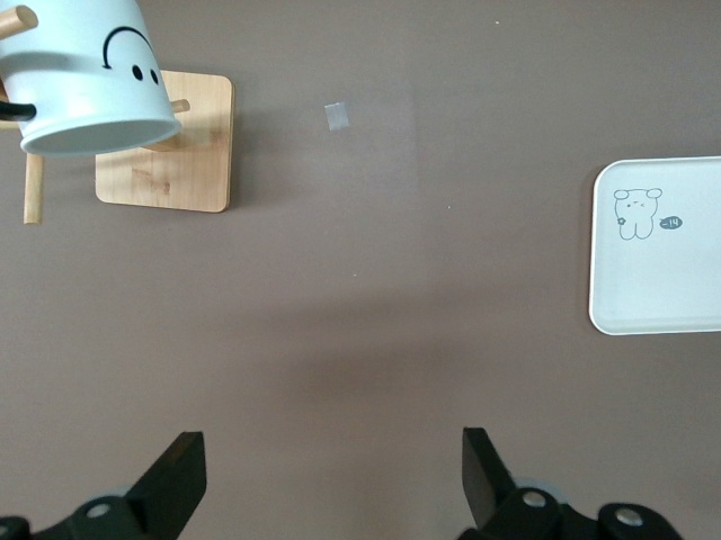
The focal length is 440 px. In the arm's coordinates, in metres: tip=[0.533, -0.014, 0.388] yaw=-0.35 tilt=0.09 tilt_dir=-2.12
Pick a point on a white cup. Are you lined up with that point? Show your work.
White cup: pixel (83, 72)
Spot straight below the gripper: (360, 271)
Error right in the picture: about -0.144 m
Error up in the picture: about 0.162 m
Picture right, in the arm's axes = (cos(yaw), sin(yaw)) = (cos(-0.35), sin(-0.35)) = (0.939, -0.343)
Picture up, in the arm's axes = (-sin(yaw), cos(yaw)) = (0.343, 0.939)
Move = error right * picture right + error up * picture up = -0.144 * (0.939, -0.343) + 0.162 * (0.343, 0.939) = (-0.080, 0.202) m
Target = tip + move = (0.533, -0.014) + (-0.080, 0.202) = (0.453, 0.188) m
Distance to move = sqrt((-0.080)^2 + 0.202^2) = 0.217 m
Lined up (within 0.02 m)? 0.217 >= 0.02, so no
